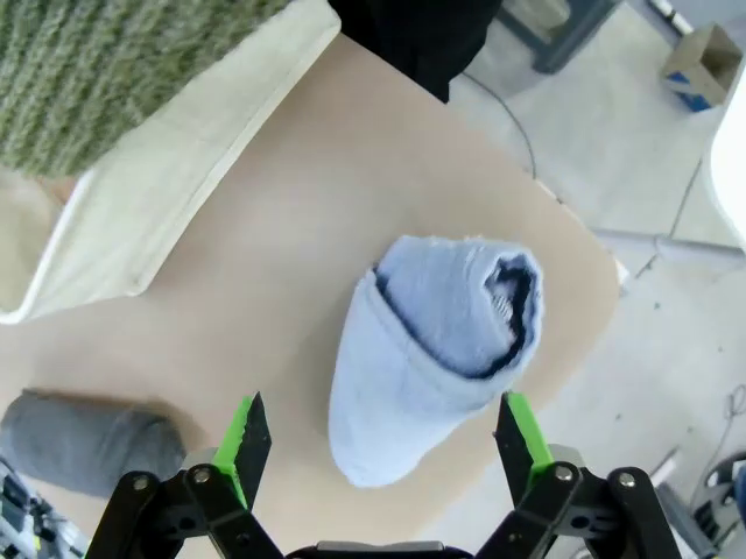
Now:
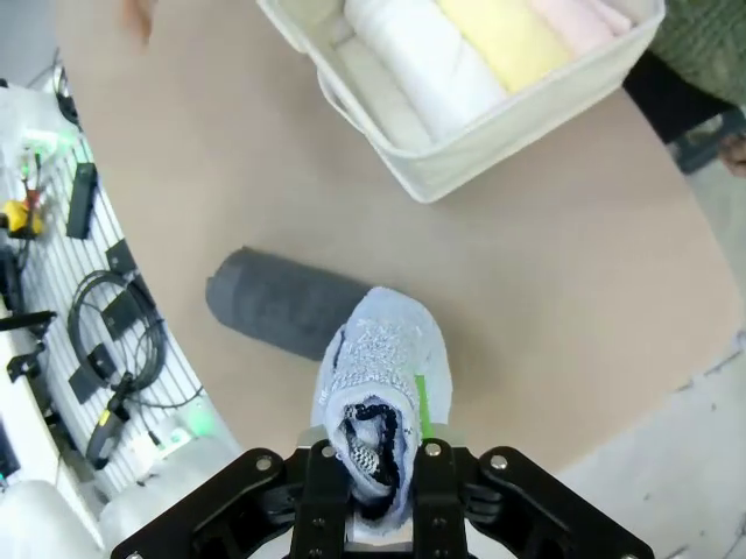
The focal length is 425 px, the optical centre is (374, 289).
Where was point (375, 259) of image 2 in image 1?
[122, 370]
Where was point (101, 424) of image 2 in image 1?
[39, 548]
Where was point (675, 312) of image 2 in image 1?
hidden
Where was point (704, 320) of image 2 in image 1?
[559, 311]
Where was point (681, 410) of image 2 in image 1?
[622, 322]
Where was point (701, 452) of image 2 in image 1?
[659, 355]
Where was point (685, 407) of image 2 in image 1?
[626, 317]
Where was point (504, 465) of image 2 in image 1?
on the gripper
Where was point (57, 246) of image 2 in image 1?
out of view
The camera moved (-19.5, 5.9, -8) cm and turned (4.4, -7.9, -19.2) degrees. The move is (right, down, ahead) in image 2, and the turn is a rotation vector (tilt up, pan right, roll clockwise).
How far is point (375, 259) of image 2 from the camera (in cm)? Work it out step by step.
Match in image 1: (122, 370)
Lens distortion: too large to triangulate
Estimated depth ≈ 43.2 cm
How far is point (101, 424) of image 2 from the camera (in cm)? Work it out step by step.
Match in image 1: (39, 548)
Lens distortion: too large to triangulate
Estimated depth ≈ 64.4 cm
